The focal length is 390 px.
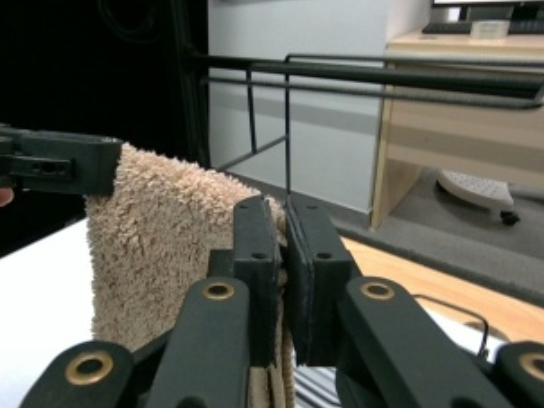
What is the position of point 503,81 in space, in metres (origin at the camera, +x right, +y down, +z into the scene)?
(0.511, -0.271, 0.902)

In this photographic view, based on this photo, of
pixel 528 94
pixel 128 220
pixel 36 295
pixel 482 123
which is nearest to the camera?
pixel 128 220

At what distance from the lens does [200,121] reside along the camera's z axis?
5.445ft

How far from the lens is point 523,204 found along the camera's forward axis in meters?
1.806

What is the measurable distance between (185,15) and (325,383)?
1.391 m

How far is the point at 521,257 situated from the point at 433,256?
11.93 inches

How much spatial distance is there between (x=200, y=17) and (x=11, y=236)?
113.0cm

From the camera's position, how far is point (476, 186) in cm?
174.0

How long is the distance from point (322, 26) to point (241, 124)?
1.971 ft

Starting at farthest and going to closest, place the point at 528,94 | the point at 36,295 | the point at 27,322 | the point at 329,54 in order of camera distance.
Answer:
1. the point at 329,54
2. the point at 528,94
3. the point at 36,295
4. the point at 27,322

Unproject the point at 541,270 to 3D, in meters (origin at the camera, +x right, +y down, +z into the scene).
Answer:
(0.922, 0.229, 1.411)

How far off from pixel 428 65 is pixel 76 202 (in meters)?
1.494

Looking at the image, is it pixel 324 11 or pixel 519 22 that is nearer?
pixel 324 11

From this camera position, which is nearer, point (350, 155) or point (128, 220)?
point (128, 220)

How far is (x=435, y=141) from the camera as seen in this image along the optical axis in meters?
1.397

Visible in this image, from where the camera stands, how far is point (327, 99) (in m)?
1.522

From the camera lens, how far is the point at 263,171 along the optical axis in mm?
1844

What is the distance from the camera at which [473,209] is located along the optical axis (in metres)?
1.784

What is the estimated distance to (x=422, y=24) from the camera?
5.048ft

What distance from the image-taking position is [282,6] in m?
1.450

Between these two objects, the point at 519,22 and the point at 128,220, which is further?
the point at 519,22

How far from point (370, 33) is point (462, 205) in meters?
0.918

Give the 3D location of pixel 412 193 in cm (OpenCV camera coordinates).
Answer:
(66.5, -5.2, 192.5)
